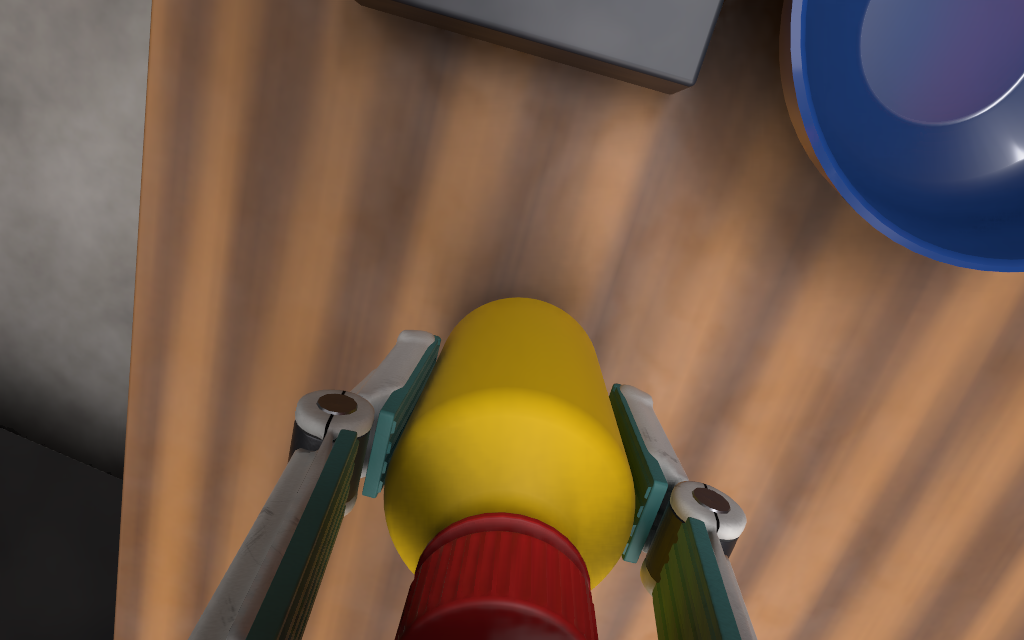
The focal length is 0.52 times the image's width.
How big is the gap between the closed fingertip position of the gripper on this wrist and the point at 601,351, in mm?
77

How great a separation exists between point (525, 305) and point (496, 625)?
118 mm

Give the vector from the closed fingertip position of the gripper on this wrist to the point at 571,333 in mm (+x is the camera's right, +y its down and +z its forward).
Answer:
(18, -25, 8)

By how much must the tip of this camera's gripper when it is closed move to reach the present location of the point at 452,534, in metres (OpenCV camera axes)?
(-0.013, 0.010, -0.069)

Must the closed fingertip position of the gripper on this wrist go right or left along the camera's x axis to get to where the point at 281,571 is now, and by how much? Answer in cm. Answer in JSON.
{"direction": "left", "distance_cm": 3.4}

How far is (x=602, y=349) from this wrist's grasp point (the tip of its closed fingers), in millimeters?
77

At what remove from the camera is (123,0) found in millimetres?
979

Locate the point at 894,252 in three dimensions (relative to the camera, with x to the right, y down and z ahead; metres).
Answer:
(0.152, -0.027, 0.218)

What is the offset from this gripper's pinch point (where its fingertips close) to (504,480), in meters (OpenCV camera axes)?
(-0.003, 0.003, -0.059)

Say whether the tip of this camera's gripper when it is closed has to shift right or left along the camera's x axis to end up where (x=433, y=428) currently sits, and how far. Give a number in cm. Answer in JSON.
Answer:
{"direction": "left", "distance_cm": 1.9}

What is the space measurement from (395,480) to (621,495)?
50mm

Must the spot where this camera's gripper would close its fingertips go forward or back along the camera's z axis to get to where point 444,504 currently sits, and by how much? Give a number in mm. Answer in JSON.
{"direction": "back", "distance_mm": 58}

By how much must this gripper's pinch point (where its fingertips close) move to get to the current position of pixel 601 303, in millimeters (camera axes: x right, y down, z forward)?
(36, -36, 59)

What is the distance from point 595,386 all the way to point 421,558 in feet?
0.214

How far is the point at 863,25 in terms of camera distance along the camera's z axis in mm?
189

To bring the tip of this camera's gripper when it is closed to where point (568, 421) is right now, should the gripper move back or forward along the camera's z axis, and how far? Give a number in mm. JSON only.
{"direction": "back", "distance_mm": 51}

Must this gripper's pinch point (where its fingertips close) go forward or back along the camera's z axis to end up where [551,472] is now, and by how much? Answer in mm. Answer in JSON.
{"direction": "back", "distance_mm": 57}

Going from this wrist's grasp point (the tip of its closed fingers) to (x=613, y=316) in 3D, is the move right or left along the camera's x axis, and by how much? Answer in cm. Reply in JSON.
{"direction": "right", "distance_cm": 4.1}

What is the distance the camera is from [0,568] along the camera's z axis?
0.732m

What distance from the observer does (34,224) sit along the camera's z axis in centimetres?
110.6
